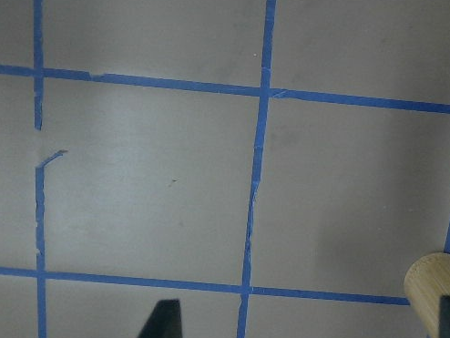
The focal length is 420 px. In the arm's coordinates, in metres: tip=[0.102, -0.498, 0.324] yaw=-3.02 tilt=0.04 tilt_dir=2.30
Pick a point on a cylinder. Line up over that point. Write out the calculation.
Cylinder: pixel (442, 280)
Going straight down, the gripper lands at: (281, 164)
Gap right in the image ≈ 0.168 m
Gap up in the image ≈ -0.123 m
Image right, in the arm's axes = (cos(yaw), sin(yaw)) = (cos(-3.02), sin(-3.02)) = (-0.993, -0.121)
Image up, in the arm's axes = (-sin(yaw), cos(yaw)) = (0.121, -0.993)
Move = gap right × image right + gap up × image up = 0.168 × (-0.993, -0.121) + (-0.123) × (0.121, -0.993) = (-0.182, 0.102) m
Goal = tip + move = (0.102, -0.498) + (-0.182, 0.102) = (-0.080, -0.396) m
Distance to move = √((-0.182)² + 0.102²) = 0.209 m
Lined up to begin with (within 0.02 m)? 0.209 ≥ 0.02, so no
